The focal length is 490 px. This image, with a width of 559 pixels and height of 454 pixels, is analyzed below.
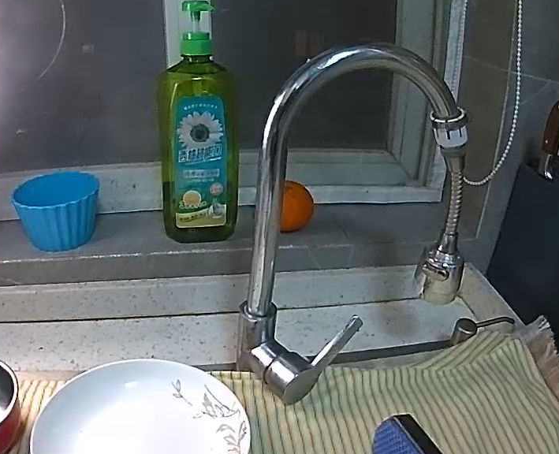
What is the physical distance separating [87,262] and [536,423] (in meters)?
0.519

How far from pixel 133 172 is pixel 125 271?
5.99 inches

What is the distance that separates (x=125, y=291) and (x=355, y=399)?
304mm

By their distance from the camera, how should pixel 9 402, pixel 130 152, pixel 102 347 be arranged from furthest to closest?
pixel 130 152 > pixel 102 347 > pixel 9 402

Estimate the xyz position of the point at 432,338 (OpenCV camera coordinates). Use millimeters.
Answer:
(180, 121, 535)

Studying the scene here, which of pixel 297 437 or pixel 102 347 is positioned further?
pixel 102 347

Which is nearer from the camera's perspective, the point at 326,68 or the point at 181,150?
the point at 326,68

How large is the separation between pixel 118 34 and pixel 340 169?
1.233 ft

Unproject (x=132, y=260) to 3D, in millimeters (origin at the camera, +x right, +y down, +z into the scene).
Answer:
(-174, 39, 559)

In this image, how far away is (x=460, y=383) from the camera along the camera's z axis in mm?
435

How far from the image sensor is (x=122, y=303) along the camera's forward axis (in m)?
0.563

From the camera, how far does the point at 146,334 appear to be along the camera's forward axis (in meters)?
0.537

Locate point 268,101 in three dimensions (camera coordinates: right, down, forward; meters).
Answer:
(-0.011, -0.179, 0.685)

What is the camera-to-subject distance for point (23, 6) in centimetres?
54.2

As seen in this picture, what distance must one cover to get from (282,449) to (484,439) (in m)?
0.181

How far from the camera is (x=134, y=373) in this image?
0.419 metres

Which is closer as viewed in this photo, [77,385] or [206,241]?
[77,385]

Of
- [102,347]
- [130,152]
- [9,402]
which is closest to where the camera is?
[9,402]

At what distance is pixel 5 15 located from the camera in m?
0.538

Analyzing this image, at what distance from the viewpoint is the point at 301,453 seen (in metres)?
0.357

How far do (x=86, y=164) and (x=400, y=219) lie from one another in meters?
0.454

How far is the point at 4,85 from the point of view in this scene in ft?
1.870

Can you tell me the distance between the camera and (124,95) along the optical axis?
62.3 cm
